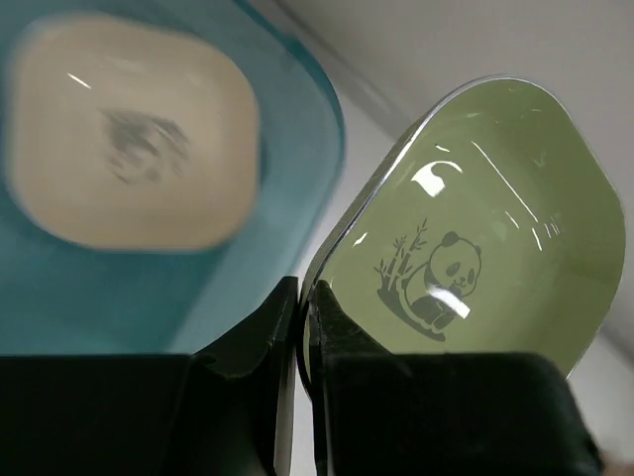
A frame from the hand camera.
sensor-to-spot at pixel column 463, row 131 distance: 170 millimeters
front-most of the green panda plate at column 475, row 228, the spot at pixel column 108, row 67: The green panda plate at column 475, row 228
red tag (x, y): Red tag not visible
